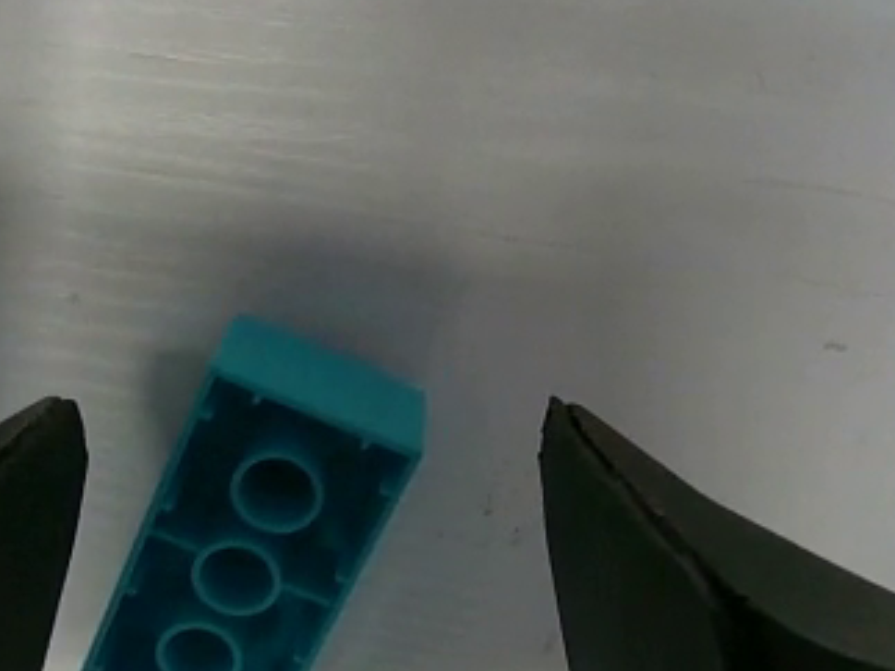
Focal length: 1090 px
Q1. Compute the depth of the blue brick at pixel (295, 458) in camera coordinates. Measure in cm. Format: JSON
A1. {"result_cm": 15.0}

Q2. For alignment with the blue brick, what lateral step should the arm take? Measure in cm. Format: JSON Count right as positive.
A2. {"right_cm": -0.2}

